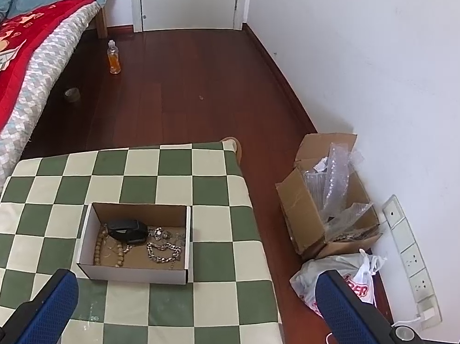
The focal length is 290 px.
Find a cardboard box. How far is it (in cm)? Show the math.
Location: (140, 261)
Edge pixels: (133, 282), (136, 204)
Size in pixels = √((136 - 133)² + (282 - 204)²) = 78 px
Physical size ≈ 13.5 cm
Depth = focal length × physical size / size in pixels = 290 × 13.5 / 78 = 50.2 cm
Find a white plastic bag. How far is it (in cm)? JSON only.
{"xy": [359, 269], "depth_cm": 66.5}
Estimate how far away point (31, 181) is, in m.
0.593
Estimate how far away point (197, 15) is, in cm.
206.8
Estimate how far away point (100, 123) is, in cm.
137.9
